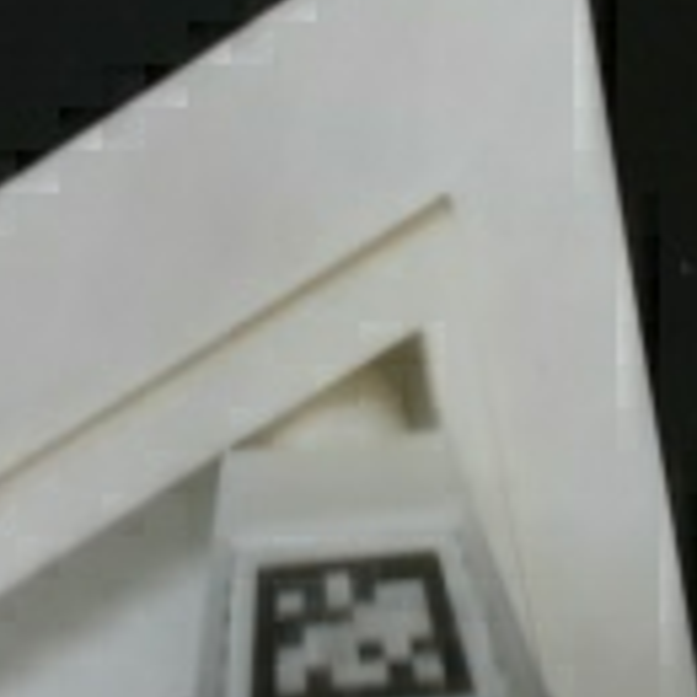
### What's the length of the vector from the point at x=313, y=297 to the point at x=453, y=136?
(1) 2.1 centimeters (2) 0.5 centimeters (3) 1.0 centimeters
1

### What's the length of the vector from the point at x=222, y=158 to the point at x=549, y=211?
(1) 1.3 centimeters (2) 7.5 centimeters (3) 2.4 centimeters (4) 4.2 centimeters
4

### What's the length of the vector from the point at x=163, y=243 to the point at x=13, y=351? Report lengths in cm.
2.2 centimeters.

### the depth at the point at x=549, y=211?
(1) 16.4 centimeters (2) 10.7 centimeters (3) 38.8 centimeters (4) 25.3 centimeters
2

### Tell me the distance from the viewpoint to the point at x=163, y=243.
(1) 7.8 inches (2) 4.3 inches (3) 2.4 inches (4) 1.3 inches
2

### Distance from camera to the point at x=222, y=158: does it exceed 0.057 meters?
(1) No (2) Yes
2

